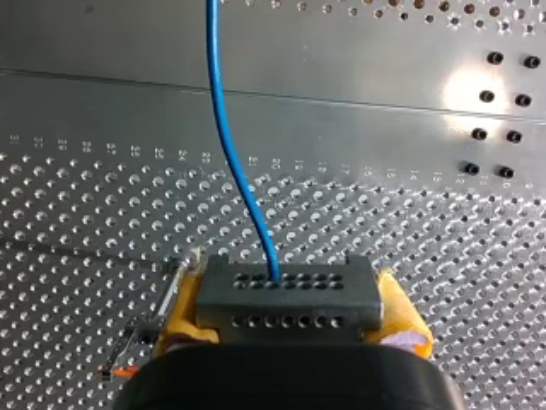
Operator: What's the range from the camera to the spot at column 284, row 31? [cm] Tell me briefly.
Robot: Somewhere near 40.9cm.
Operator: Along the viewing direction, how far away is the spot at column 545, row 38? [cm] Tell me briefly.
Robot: It's about 40.9cm away.
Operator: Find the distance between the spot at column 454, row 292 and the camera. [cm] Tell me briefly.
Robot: 47.3cm.
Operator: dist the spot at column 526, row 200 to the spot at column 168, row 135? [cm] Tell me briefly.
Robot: Around 31.4cm, point to point.
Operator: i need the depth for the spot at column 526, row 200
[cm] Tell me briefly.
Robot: The spot at column 526, row 200 sits about 44.8cm away.
